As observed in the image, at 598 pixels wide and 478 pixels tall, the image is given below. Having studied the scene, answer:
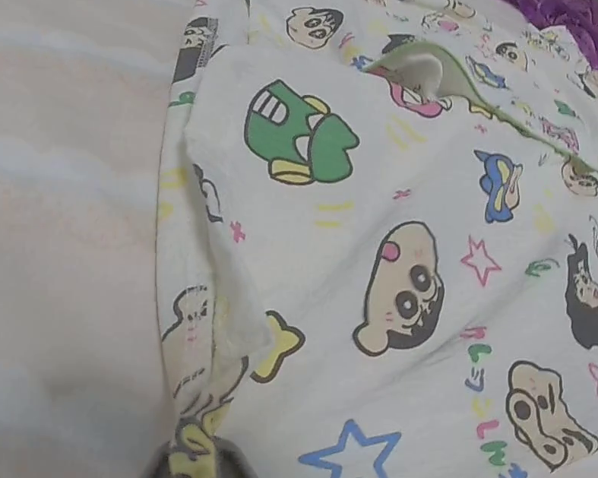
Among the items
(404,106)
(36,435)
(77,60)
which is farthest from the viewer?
(404,106)

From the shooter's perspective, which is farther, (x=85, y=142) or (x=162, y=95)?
(x=162, y=95)

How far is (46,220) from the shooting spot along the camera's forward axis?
0.102 metres

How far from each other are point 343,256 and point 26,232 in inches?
3.86

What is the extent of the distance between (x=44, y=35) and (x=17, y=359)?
15.5 cm

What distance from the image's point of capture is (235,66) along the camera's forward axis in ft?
0.471

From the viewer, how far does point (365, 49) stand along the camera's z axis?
0.207 m

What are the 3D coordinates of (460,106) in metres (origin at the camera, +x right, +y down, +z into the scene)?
(0.086, -0.067, 0.200)

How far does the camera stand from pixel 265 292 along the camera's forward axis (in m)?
0.111

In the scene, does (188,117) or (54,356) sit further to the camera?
(188,117)

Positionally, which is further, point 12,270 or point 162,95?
point 162,95

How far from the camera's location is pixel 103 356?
0.090 m

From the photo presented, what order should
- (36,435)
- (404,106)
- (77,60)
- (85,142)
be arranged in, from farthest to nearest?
(404,106) > (77,60) > (85,142) > (36,435)

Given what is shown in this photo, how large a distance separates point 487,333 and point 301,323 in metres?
0.069

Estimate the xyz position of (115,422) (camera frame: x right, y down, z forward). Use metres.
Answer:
(-0.042, 0.045, 0.082)

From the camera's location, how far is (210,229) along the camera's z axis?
0.113 meters

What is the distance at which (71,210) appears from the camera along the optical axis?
10.8cm

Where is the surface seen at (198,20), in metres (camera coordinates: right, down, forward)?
(-0.049, -0.120, 0.192)

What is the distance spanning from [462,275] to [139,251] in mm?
110

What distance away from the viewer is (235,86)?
5.48 inches

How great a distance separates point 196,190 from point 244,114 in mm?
35

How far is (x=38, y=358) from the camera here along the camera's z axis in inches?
3.23

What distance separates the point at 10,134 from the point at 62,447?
0.108m
